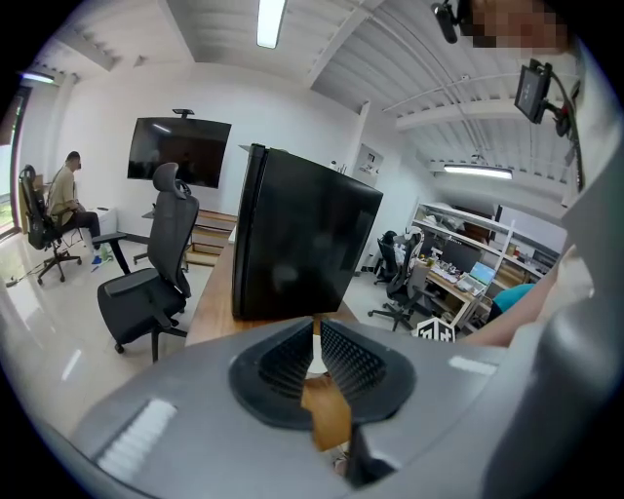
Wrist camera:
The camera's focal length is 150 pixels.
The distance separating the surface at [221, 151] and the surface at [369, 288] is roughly 2.799 metres.
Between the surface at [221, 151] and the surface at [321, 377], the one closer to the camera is the surface at [321, 377].
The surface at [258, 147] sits 0.263 metres from the camera.
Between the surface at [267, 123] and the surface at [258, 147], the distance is 1.899 metres.
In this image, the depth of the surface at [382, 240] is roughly 2.316 metres.
